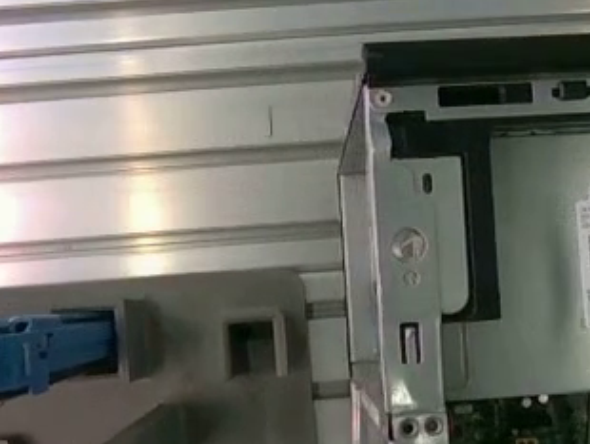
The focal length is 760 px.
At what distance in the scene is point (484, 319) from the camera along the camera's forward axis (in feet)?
0.685

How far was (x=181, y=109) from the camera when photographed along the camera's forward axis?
15.23 inches

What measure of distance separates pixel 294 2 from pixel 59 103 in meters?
0.129

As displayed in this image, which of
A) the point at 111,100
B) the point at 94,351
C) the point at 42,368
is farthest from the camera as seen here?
the point at 111,100

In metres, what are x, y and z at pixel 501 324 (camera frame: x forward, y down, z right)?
(0.216, 0.030, 0.060)

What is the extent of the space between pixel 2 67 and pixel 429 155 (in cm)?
26.5

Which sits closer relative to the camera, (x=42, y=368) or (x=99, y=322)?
(x=42, y=368)

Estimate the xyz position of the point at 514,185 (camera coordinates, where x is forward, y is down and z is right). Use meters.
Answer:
(0.219, -0.010, 0.064)

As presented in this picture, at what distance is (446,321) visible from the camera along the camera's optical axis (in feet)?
0.680

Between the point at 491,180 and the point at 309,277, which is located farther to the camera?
the point at 309,277

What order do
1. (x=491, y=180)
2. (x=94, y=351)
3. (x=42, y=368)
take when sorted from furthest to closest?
(x=94, y=351), (x=42, y=368), (x=491, y=180)

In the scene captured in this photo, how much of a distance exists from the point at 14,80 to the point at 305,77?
0.147 m

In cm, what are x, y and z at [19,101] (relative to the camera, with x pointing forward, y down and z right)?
(38.9, -6.0, -13.8)

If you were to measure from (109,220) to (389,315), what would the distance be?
215 millimetres

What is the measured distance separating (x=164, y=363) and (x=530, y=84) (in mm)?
228

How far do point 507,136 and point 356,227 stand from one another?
0.505 ft

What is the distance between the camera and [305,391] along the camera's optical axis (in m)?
0.366

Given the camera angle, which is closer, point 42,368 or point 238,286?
point 42,368

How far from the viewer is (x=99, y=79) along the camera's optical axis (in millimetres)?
389

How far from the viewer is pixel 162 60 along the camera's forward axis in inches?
15.34

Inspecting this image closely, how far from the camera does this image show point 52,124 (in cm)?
38.7

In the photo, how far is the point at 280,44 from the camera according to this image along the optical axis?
1.278 ft

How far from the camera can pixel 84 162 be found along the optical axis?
385mm
